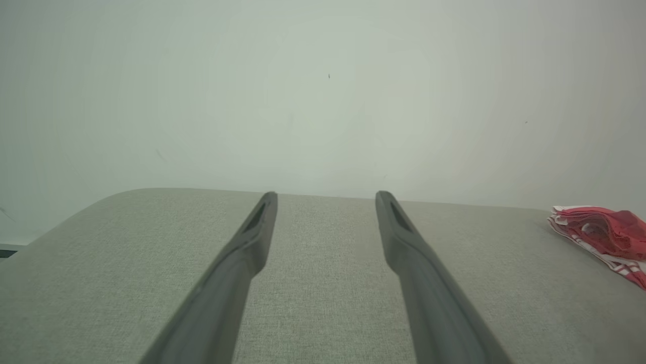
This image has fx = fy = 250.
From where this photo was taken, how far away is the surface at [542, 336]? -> 9.9 in.
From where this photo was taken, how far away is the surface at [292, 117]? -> 23.9 in.
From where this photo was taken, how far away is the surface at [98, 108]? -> 22.1 in.
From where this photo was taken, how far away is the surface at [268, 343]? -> 8.6 in.
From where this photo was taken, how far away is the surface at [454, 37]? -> 22.4 in.
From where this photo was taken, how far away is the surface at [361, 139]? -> 25.4 in.
